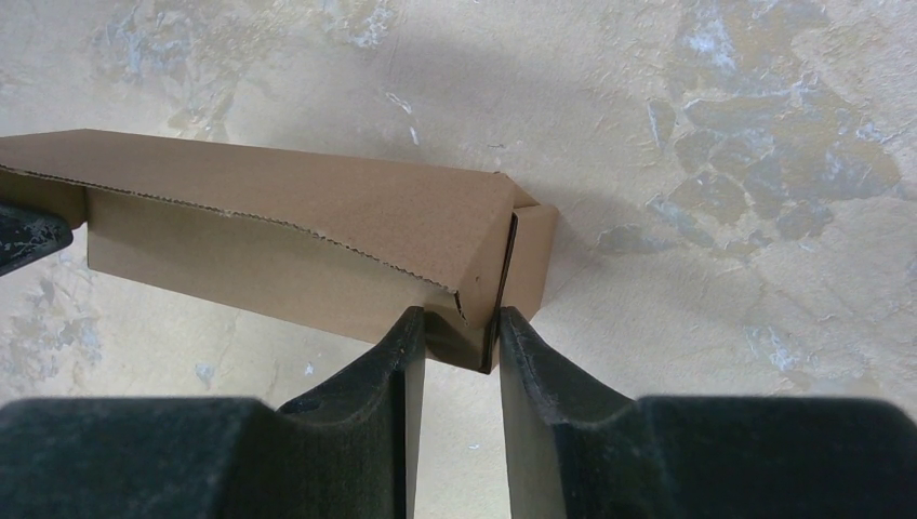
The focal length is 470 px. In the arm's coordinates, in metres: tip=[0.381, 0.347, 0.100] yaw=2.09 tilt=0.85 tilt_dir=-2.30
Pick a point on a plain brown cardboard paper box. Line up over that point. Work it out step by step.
Plain brown cardboard paper box: at (310, 256)
Where the gripper would land: (462, 315)
Offset right in the image ≈ -0.053 m
Offset up in the image ≈ 0.018 m
Image right, in the arm's axes = (cos(yaw), sin(yaw)) = (cos(2.09), sin(2.09)) = (-0.496, 0.868)
Image up, in the arm's axes = (-sin(yaw), cos(yaw)) = (-0.868, -0.496)
Move = offset right * image right + offset up * image up = -0.053 * (-0.496, 0.868) + 0.018 * (-0.868, -0.496) = (0.011, -0.055) m
New position = tip + move = (0.381, 0.347) + (0.011, -0.055) = (0.392, 0.292) m
Length of the move = sqrt(0.011^2 + (-0.055)^2) = 0.056 m
Lined up already (within 0.02 m)? 0.056 >= 0.02, so no
